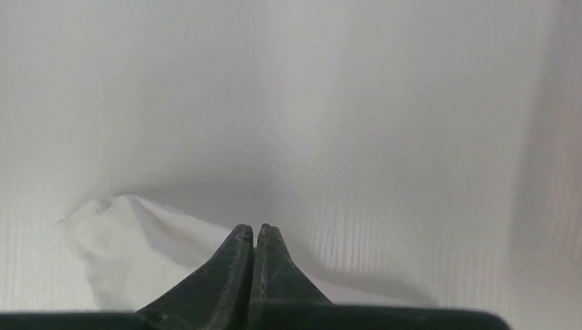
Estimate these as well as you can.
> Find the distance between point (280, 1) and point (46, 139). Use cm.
15.3
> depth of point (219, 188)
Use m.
0.239
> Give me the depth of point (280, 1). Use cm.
24.5
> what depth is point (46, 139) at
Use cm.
23.6
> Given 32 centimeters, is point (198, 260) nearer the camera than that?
yep
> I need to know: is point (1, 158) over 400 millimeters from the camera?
nope
